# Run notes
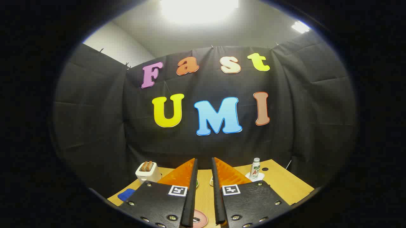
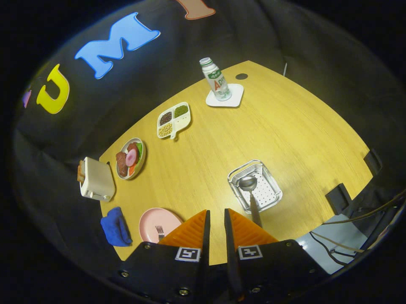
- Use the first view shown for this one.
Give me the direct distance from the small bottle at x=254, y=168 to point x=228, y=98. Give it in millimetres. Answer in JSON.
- {"value_mm": 674}
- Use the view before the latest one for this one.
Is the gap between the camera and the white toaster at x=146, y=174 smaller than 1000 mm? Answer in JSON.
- {"value": true}
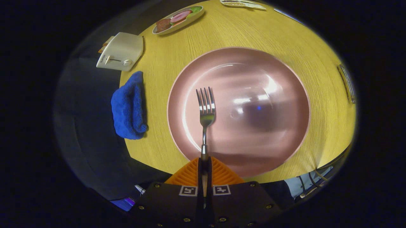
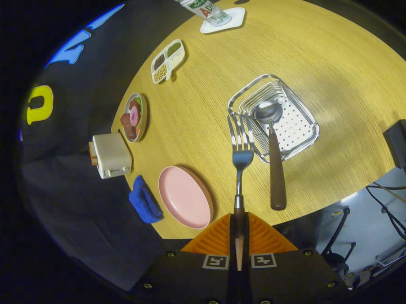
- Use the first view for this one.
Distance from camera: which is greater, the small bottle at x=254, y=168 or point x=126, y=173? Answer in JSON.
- {"value": "point x=126, y=173"}
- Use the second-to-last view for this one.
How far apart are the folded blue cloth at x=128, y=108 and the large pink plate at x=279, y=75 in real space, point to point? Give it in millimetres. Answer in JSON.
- {"value_mm": 286}
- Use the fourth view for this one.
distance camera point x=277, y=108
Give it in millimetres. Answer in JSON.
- {"value_mm": 211}
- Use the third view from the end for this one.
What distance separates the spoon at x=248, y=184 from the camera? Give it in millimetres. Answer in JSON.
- {"value_mm": 295}
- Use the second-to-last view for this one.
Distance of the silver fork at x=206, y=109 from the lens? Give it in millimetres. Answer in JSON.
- {"value_mm": 153}
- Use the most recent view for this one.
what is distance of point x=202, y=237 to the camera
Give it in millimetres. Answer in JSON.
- {"value_mm": 93}
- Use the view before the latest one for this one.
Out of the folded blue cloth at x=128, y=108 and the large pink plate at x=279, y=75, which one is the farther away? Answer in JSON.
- {"value": "folded blue cloth"}
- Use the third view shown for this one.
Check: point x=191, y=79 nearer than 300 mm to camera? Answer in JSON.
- {"value": true}
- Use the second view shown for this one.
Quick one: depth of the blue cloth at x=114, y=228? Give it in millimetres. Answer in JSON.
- {"value_mm": 378}
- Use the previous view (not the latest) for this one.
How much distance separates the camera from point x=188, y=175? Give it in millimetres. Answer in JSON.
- {"value_mm": 89}
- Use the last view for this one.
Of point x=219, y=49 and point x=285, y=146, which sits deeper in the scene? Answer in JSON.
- {"value": "point x=219, y=49"}
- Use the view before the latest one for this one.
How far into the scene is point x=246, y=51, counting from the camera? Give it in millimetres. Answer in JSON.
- {"value_mm": 104}
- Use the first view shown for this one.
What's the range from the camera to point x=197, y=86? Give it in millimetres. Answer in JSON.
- {"value_mm": 907}
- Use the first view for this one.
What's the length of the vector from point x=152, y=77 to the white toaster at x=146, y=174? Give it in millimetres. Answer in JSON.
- {"value_mm": 1074}
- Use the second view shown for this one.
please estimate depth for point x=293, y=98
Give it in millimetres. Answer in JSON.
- {"value_mm": 394}
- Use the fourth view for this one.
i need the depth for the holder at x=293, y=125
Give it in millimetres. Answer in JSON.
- {"value_mm": 212}
